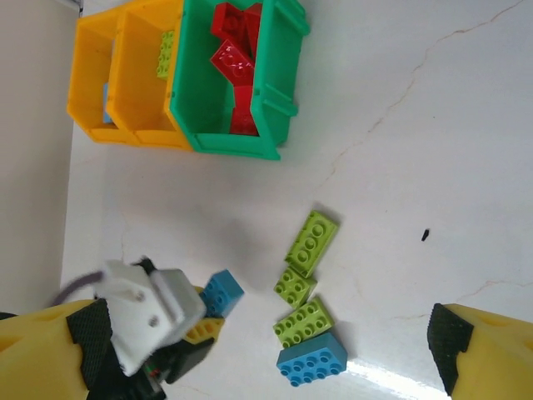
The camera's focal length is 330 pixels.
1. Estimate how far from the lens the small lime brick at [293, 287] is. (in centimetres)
33.5 centimetres
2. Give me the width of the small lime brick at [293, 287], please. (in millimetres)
34 millimetres
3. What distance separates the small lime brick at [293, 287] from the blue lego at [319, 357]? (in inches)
2.7 inches
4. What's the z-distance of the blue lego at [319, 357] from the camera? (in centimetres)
30.7 centimetres
